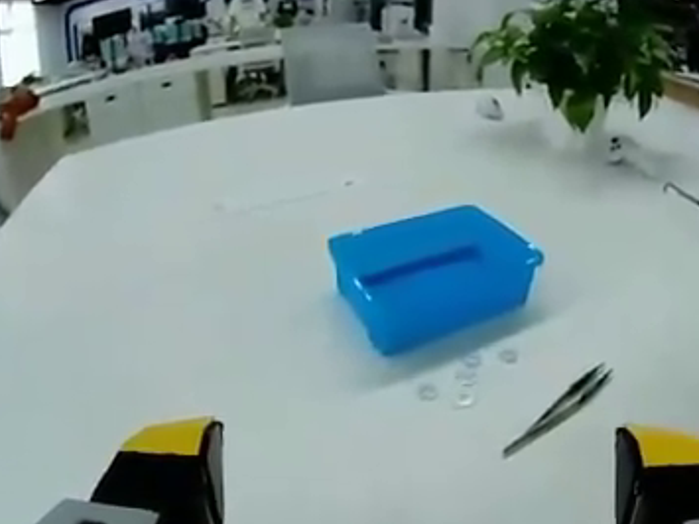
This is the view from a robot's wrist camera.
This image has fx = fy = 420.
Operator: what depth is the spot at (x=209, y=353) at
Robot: 35.1 centimetres.
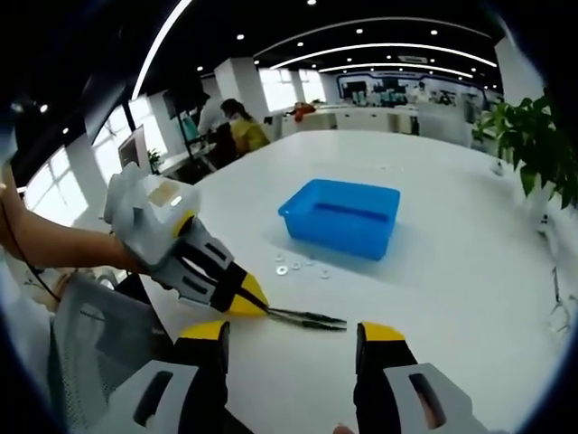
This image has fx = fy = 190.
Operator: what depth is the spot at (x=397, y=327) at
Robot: 16.2 centimetres.
